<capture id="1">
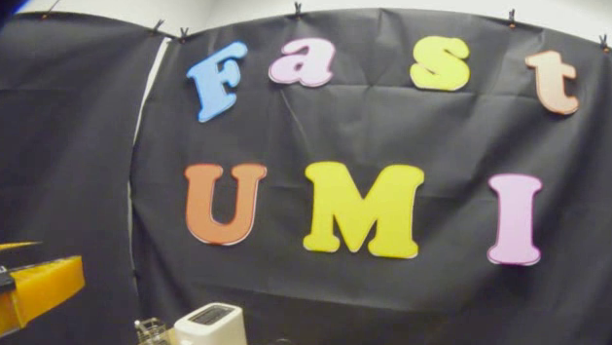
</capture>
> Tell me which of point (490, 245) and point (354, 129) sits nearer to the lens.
The closer one is point (490, 245).
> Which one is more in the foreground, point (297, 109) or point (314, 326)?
Pretty sure it's point (314, 326).
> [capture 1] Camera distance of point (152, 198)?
It's roughly 40.9 in from the lens.
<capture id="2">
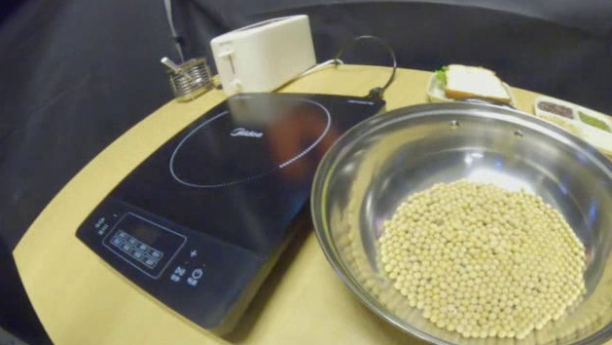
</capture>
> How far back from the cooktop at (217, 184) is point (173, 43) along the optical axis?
It's 20.4 in deeper.
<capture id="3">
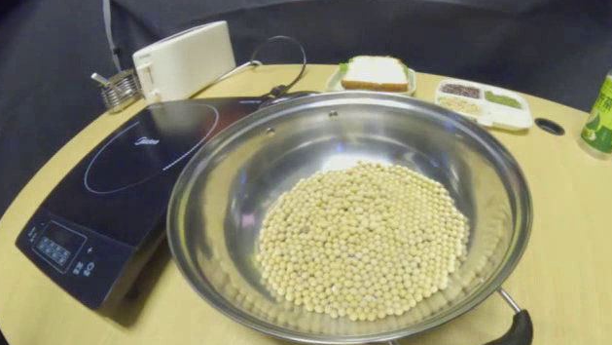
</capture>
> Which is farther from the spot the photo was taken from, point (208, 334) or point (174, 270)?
Point (174, 270) is deeper.
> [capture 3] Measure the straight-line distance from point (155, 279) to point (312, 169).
Looks like 7.8 in.
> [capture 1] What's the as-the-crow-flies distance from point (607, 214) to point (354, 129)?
approx 35.5 in
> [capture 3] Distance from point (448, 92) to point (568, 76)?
About 15.5 in apart.
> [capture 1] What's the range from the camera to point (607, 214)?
Depth: 25.3 in.
